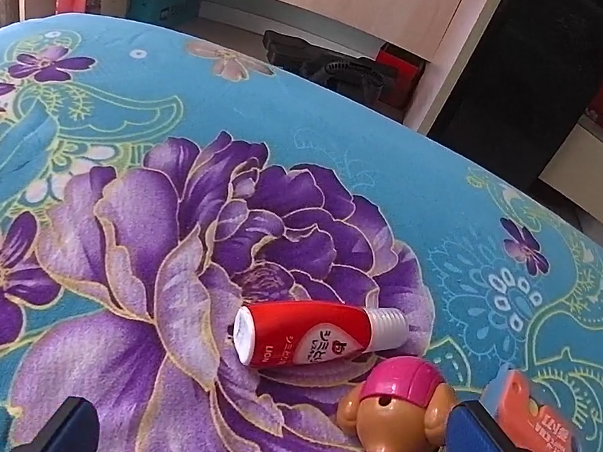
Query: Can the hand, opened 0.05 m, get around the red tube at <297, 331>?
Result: yes
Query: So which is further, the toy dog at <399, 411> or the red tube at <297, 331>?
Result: Looks like the red tube.
